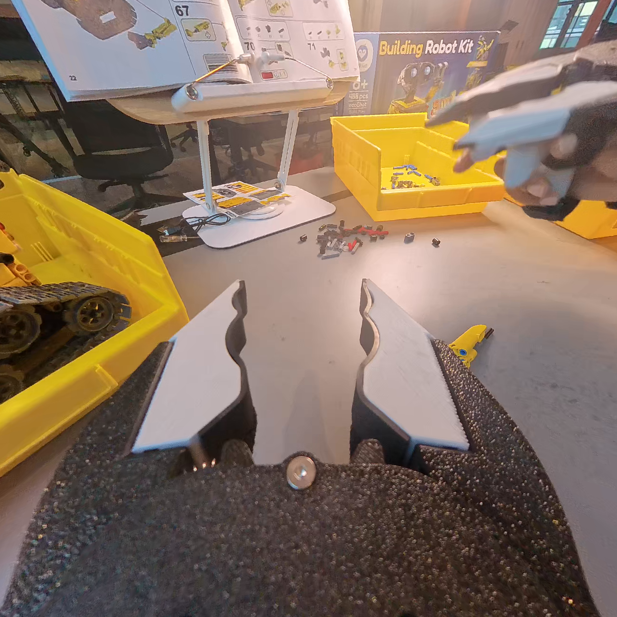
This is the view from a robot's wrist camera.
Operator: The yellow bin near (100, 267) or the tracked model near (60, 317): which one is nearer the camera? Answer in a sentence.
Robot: That's the tracked model.
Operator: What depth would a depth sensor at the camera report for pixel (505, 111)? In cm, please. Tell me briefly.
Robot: About 17.7 centimeters from the camera.
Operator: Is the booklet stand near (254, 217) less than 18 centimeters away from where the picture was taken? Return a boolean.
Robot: False
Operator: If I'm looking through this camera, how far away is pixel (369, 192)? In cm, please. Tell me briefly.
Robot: Somewhere near 40.1 centimeters.
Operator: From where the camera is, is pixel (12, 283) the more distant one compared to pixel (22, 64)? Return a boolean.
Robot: False
